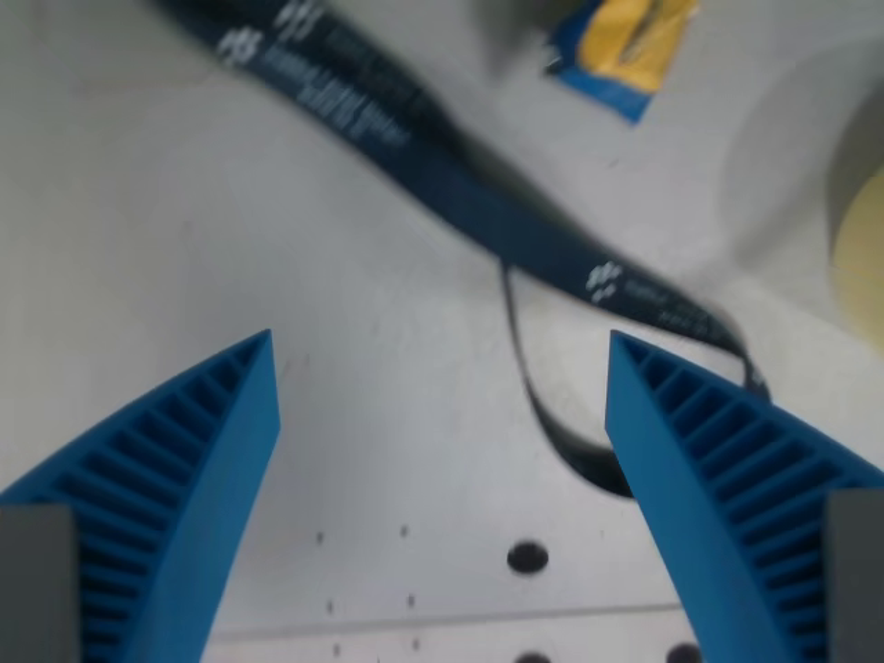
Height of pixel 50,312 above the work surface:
0.000 m.
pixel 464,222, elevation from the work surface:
0.017 m.
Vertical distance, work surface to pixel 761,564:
0.212 m.
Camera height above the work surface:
0.294 m.
